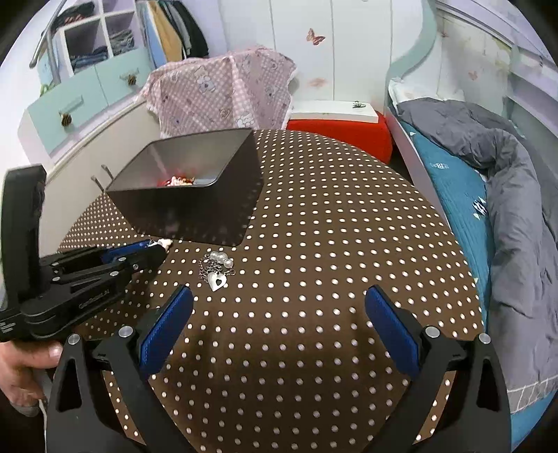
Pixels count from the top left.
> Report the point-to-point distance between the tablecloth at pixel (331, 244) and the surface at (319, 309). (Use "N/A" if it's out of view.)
2.2 inches
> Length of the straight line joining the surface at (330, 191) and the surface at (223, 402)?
8.3 inches
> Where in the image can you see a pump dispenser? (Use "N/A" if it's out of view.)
N/A
